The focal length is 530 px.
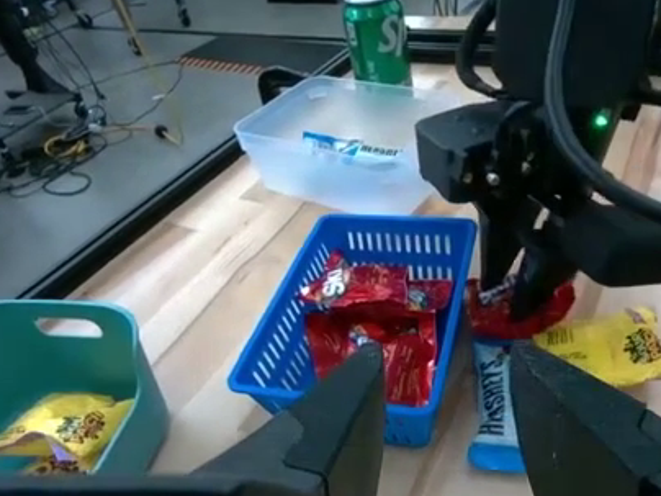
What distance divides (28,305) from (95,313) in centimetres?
4.8

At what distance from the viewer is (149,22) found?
4.743 m

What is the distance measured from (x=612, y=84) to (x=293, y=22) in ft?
13.788

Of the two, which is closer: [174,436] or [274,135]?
[174,436]

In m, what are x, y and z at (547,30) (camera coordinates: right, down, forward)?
(0.085, -0.086, 0.202)

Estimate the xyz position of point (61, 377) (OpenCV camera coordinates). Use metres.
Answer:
(-0.176, 0.086, 0.371)

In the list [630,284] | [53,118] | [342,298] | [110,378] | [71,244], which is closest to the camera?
[630,284]

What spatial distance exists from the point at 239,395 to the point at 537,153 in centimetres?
23.5

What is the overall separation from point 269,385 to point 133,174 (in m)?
2.575

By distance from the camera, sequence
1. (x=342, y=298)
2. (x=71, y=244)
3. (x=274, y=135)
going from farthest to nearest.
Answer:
(x=71, y=244) → (x=274, y=135) → (x=342, y=298)

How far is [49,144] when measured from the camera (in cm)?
301.7

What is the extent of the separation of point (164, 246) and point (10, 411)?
0.183 m

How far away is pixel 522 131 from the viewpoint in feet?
0.810

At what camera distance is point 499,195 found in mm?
270

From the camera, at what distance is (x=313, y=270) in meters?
0.360

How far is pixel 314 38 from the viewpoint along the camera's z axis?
3725 mm

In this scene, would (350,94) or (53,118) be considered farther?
(53,118)

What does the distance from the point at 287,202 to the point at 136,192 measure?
219.6 centimetres

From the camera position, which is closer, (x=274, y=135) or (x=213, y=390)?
(x=213, y=390)

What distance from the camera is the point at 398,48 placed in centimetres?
57.5

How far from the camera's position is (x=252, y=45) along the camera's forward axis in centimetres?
383.6

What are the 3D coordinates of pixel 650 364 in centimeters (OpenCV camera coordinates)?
(17.7, 6.4, 26.9)

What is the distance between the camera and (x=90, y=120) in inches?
127.27
